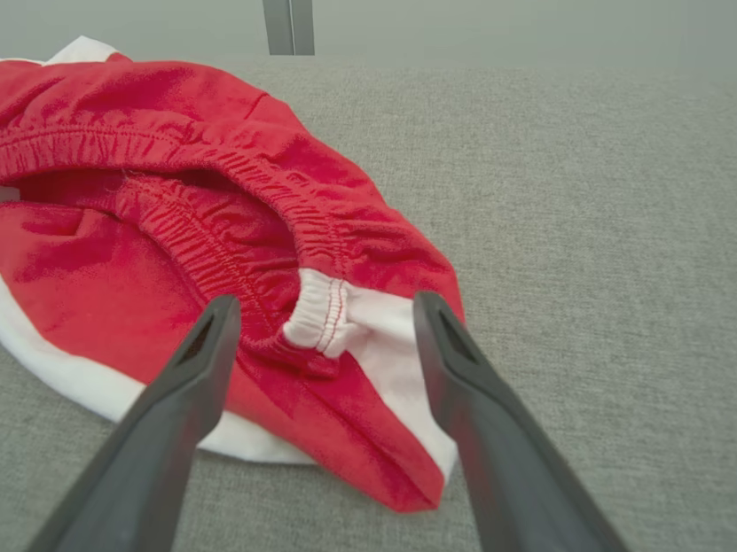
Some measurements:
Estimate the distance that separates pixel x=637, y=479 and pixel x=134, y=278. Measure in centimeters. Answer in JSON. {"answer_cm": 18.0}
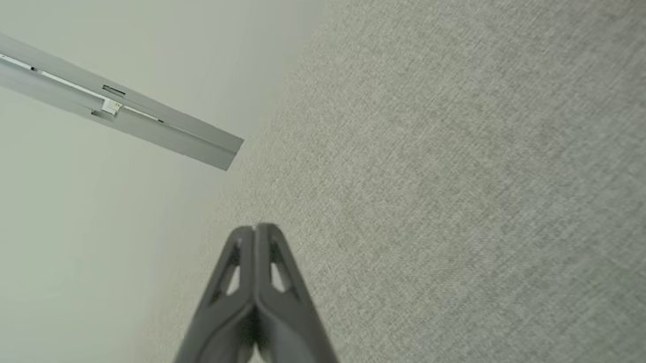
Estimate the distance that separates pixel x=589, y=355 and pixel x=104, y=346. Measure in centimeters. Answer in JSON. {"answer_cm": 107.9}
